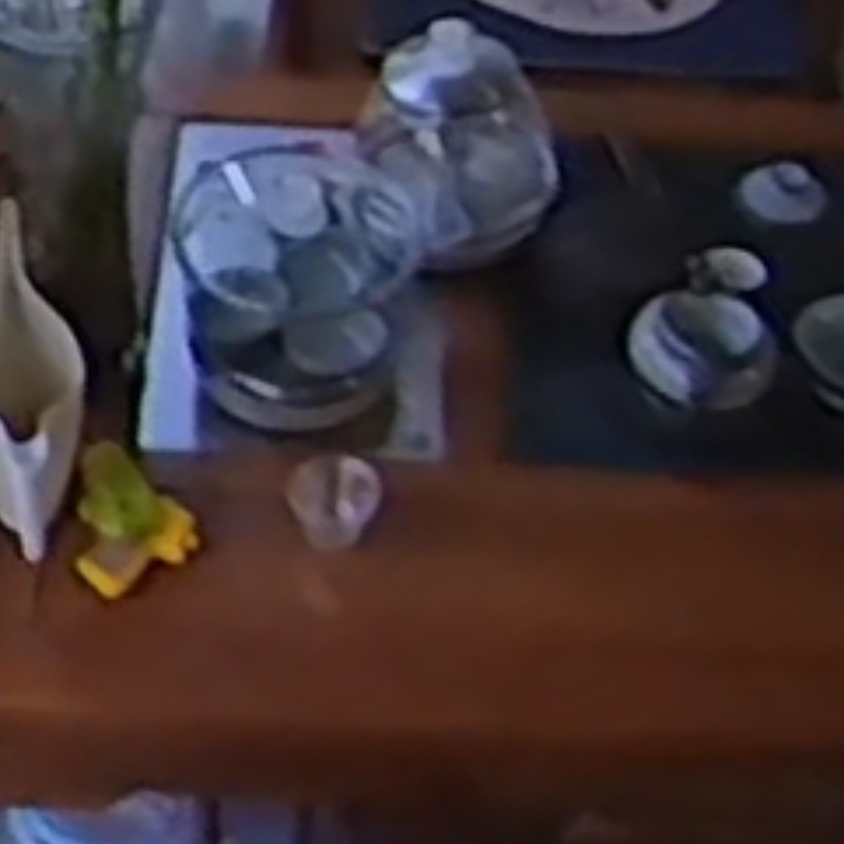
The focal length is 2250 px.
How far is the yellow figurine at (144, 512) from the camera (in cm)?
136.9
